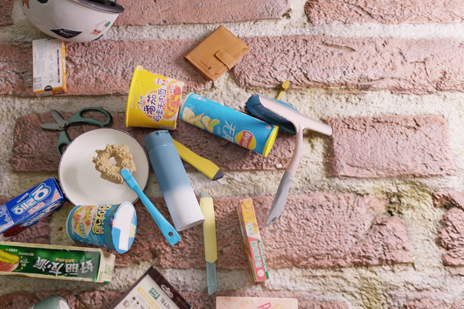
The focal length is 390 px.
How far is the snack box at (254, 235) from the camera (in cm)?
78.1
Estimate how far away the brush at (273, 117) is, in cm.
86.2
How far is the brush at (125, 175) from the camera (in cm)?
80.2
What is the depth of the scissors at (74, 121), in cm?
90.6
